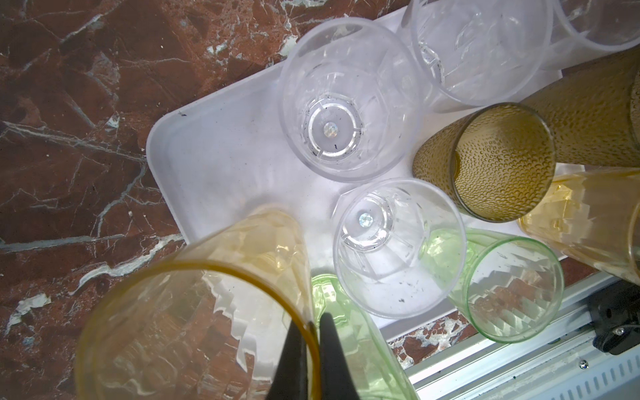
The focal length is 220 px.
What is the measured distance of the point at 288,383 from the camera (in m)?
0.06

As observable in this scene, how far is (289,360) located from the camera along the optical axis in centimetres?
6.8

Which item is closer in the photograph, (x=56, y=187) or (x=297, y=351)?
(x=297, y=351)

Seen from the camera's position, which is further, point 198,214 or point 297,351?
point 198,214

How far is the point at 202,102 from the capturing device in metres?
0.20

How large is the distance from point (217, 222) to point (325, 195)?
107mm

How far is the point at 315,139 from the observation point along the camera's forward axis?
0.21m

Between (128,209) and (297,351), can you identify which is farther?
(128,209)

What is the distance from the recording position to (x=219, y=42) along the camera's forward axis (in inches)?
8.02

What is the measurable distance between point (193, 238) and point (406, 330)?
0.23 metres

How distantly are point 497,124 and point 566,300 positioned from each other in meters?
0.24

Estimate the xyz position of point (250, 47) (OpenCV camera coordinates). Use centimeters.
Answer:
(-6.3, -13.0, 20.6)

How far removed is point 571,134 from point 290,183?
21.7 cm

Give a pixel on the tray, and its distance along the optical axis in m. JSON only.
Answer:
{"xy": [214, 148], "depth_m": 0.210}

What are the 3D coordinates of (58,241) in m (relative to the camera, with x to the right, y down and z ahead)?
(-0.248, 0.037, 0.213)

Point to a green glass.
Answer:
(370, 360)

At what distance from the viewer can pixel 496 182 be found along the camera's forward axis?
7.19 inches

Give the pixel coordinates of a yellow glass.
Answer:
(193, 312)

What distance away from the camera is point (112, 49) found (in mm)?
199

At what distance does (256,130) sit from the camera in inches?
8.29
